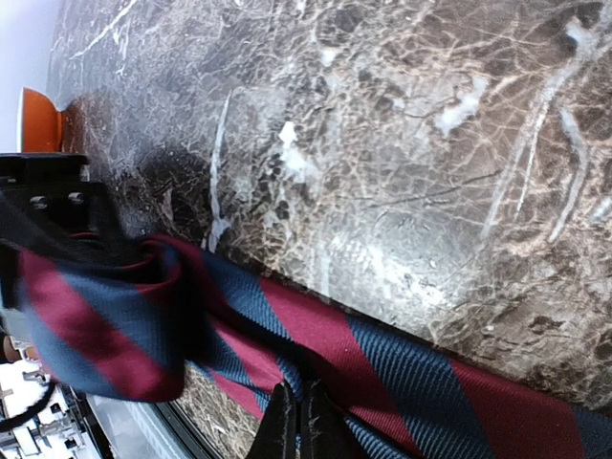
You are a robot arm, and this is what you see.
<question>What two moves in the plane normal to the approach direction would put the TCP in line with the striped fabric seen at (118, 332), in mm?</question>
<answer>Left 58 millimetres / up 18 millimetres.</answer>
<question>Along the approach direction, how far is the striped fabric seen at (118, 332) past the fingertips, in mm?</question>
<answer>6 millimetres.</answer>
